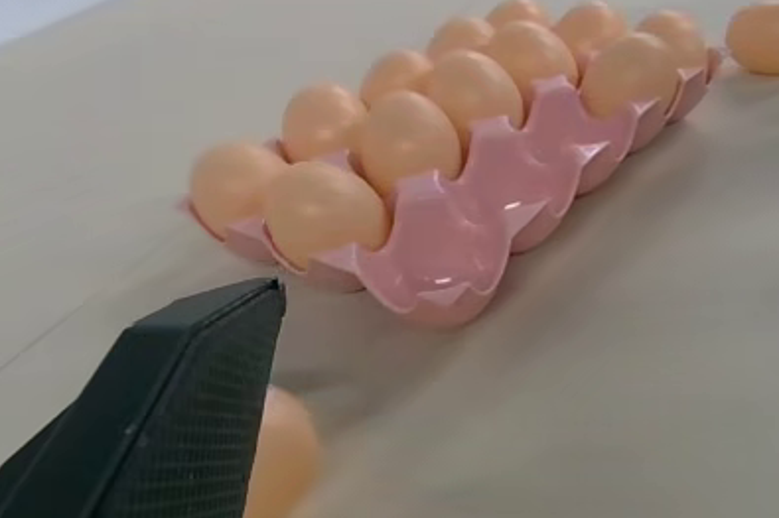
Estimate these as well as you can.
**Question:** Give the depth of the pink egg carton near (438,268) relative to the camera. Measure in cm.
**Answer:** ~25.1 centimetres.

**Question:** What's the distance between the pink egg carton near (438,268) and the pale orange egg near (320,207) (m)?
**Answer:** ~0.044 metres.

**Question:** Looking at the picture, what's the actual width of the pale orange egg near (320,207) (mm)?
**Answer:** ~38 millimetres.

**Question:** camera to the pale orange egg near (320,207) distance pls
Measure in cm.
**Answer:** ~25.5 centimetres.

